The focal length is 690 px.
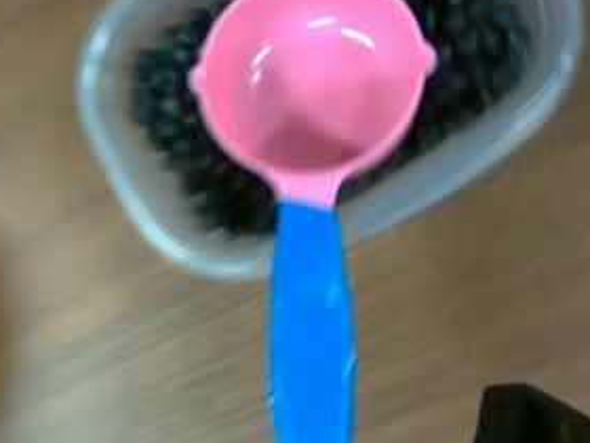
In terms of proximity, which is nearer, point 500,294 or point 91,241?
point 500,294

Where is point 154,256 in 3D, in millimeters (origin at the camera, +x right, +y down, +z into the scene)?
(-65, 16, 313)

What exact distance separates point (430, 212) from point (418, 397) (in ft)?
0.246

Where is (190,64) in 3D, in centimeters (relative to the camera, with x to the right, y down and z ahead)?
(-4.0, -6.1, 25.9)

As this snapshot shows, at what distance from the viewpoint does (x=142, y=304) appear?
31.3 cm

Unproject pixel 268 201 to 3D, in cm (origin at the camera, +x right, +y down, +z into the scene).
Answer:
(-1.1, -0.8, 25.8)

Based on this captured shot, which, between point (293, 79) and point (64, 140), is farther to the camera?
point (64, 140)

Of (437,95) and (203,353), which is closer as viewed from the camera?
(437,95)

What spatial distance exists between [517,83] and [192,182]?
118 mm

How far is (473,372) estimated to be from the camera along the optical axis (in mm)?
292

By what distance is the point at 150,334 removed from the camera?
0.312 metres

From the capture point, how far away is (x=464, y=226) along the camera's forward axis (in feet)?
0.961

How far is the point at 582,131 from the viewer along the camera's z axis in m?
0.287

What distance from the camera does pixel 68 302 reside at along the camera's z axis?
319 mm

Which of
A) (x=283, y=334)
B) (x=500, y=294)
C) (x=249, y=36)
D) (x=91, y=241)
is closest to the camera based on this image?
(x=283, y=334)

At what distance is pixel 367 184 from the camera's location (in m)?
0.234

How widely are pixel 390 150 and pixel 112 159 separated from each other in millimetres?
97

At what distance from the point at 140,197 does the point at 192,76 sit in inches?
1.84

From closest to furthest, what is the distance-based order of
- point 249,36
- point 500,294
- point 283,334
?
point 283,334 < point 249,36 < point 500,294

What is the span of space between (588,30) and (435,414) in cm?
16.3

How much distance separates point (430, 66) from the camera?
0.754 ft

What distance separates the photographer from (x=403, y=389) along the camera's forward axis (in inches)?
11.66

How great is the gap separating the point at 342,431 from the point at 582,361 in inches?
4.69
